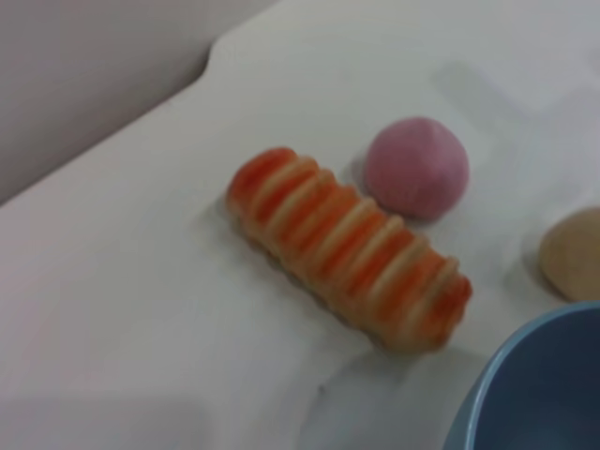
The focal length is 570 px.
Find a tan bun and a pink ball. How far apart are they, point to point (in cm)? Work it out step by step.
Tan bun: at (574, 254), depth ≈ 31.8 cm
Pink ball: at (416, 166), depth ≈ 32.9 cm
Gap in the image plane ≈ 9.8 cm
Depth gap = 32.9 - 31.8 = 1.1 cm
Straight-line distance = √(gap in the image plane² + depth gap²) = √(9.8² + 1.1²) = 9.9 cm
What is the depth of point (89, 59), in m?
0.343
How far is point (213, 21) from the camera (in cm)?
42.5
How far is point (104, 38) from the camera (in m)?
0.344
